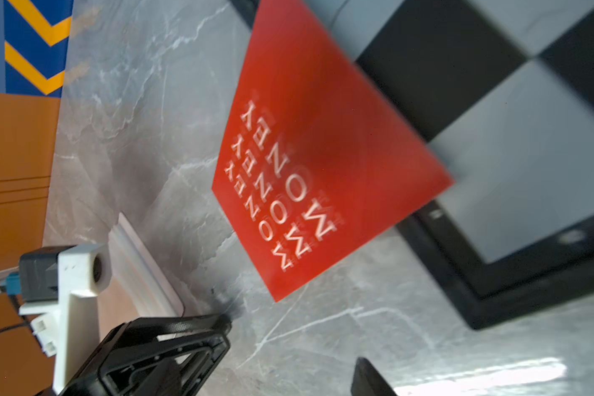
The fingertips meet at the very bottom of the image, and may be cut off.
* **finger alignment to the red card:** 2.4 centimetres right / 5.2 centimetres up
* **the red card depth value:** 11.4 centimetres
